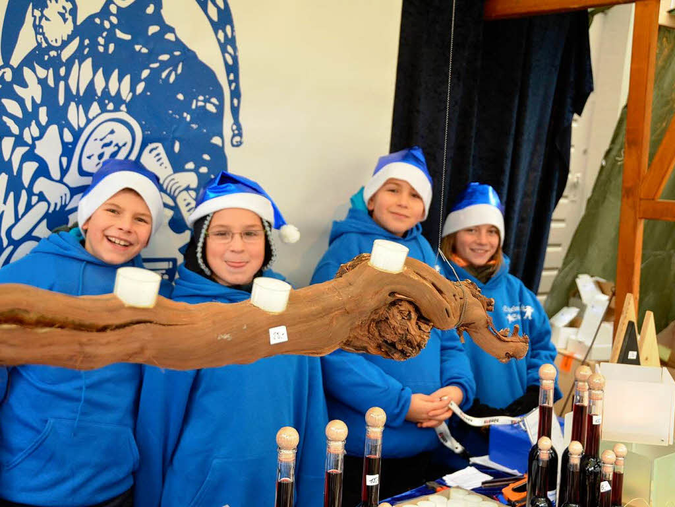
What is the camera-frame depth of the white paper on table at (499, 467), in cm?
195.6
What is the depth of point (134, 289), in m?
0.751
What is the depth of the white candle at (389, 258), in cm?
94.2
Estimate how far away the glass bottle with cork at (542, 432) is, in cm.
150.1
